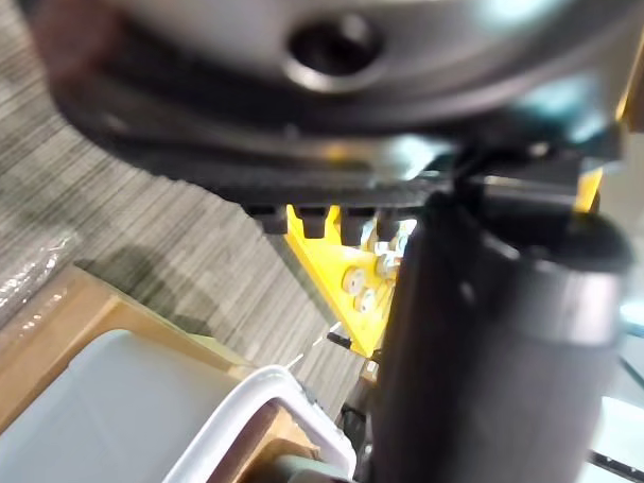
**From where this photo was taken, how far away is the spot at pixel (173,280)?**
approx. 0.815m

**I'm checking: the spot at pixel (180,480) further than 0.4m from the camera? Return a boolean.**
false

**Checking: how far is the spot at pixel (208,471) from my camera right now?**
approx. 0.270m

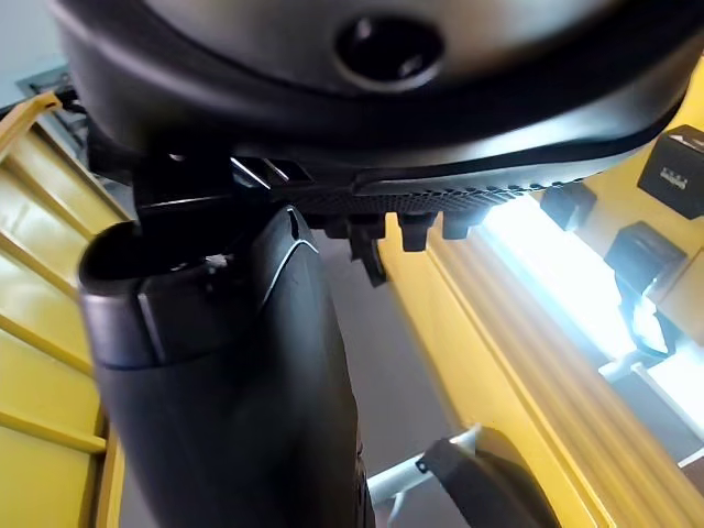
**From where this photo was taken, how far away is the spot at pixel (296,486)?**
approx. 0.058m

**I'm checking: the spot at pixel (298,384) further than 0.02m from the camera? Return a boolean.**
true

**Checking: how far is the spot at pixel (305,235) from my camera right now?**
approx. 0.072m

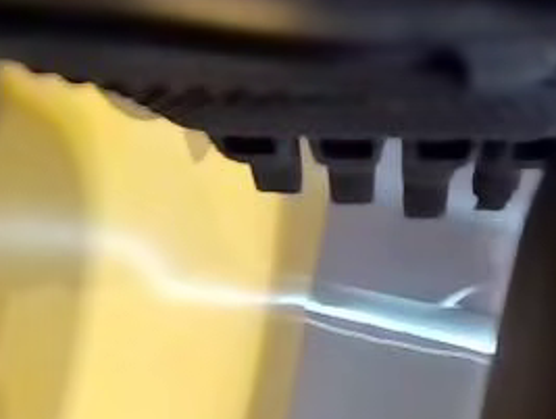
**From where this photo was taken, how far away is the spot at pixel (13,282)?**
approx. 0.142m

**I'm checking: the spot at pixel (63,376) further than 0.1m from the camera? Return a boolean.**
true

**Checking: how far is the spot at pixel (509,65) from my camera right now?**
approx. 0.055m

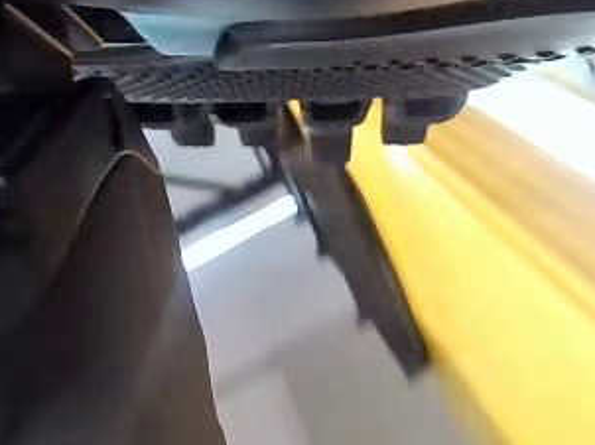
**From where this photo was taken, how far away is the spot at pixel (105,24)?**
approx. 0.070m

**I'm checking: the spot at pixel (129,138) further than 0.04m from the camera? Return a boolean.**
true

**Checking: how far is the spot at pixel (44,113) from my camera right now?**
approx. 0.059m

